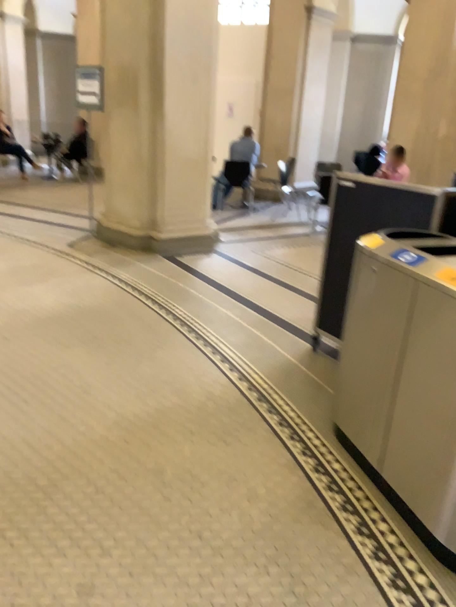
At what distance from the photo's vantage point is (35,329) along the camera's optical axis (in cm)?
350

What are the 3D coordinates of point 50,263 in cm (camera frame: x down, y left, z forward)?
(-37, 174, 495)

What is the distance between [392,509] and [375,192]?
166cm

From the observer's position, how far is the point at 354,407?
7.75ft

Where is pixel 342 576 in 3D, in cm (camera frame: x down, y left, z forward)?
(96, -39, 178)

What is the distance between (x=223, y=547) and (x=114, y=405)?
109cm

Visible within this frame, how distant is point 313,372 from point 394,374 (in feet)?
4.01

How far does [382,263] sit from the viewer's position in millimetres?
2004

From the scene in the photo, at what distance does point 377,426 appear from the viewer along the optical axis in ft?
7.09

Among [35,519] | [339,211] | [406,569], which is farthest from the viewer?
[339,211]

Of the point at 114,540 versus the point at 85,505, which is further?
the point at 85,505

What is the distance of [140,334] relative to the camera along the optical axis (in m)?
3.58

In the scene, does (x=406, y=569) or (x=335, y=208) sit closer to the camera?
(x=406, y=569)

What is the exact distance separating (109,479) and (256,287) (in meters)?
2.75

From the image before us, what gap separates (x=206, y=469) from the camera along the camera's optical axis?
2268 mm

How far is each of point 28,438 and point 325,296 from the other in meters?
1.94

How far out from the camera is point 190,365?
10.5ft

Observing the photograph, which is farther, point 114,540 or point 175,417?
point 175,417

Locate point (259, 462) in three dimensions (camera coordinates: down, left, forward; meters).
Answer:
(0.74, -0.14, 2.34)

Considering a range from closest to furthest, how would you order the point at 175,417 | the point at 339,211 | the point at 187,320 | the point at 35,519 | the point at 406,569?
1. the point at 406,569
2. the point at 35,519
3. the point at 175,417
4. the point at 339,211
5. the point at 187,320

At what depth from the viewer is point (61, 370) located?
9.90 feet

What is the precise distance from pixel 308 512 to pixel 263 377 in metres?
1.13

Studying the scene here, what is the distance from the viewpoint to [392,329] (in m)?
2.00
